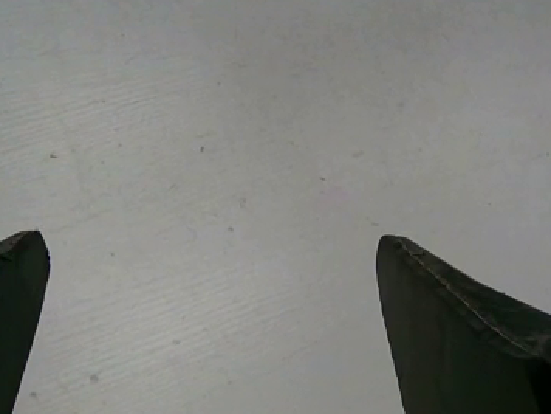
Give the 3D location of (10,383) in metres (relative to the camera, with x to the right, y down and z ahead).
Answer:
(-0.056, 0.037, 0.126)

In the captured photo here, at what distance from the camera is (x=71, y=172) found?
34.9 cm

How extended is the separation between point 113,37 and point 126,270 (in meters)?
0.142

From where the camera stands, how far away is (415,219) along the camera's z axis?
48.2cm

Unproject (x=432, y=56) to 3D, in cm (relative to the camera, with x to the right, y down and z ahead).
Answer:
(12.7, -12.2, 49.7)

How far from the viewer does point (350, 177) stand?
452mm

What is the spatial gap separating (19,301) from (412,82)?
40.9cm

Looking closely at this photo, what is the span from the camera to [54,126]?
1.129 ft

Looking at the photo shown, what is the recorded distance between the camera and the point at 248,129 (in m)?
0.409

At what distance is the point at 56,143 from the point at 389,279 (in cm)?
25.9

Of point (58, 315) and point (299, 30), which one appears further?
point (299, 30)

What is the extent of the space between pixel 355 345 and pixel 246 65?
21.3cm

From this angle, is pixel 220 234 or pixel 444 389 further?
pixel 220 234

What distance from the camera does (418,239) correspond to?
48.3 centimetres

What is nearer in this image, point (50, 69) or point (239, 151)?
point (50, 69)

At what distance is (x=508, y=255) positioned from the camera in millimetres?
534

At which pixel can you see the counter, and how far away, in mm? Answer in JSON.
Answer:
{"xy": [212, 36], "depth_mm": 397}

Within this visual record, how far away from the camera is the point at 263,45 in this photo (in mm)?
417
